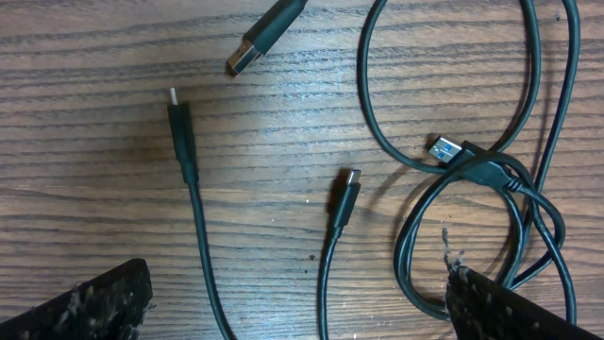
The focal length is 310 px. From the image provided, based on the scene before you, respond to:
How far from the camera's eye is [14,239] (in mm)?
130

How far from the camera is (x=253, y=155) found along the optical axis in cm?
14.3

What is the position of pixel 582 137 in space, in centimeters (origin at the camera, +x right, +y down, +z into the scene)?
(16.6, -2.0, 18.0)

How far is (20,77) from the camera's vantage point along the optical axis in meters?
0.119

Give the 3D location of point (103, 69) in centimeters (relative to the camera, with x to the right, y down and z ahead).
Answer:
(-8.2, -4.1, 12.4)

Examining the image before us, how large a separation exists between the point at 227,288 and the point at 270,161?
68 mm

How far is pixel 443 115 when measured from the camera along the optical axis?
159 millimetres

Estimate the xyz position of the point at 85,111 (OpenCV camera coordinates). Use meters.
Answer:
(-0.090, -0.024, 0.126)

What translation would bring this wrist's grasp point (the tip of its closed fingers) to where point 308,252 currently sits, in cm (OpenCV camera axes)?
(0.4, 0.9, 6.3)

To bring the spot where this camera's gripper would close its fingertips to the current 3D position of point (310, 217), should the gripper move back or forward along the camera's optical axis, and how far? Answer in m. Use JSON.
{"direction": "forward", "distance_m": 0.060}

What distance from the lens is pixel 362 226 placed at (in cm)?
16.2

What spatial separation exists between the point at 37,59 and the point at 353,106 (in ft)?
0.435

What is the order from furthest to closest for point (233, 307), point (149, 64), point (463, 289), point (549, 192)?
1. point (549, 192)
2. point (233, 307)
3. point (149, 64)
4. point (463, 289)

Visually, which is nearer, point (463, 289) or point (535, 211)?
point (463, 289)

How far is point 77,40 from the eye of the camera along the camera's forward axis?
0.120m

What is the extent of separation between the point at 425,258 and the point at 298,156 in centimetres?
9.6

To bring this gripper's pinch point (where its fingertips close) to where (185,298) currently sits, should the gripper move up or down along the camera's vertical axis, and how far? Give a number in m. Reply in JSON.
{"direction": "down", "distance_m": 0.029}

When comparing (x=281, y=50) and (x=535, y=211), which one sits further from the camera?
(x=535, y=211)

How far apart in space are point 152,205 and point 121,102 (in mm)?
46

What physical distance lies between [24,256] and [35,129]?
56 millimetres

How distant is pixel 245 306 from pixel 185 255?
4.1 cm

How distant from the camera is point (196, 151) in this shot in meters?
0.138

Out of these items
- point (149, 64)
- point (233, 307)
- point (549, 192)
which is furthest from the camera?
point (549, 192)

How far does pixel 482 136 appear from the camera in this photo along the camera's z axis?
16.6cm

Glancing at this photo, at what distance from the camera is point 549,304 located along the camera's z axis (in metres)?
0.202

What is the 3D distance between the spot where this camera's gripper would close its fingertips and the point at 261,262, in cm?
6.4
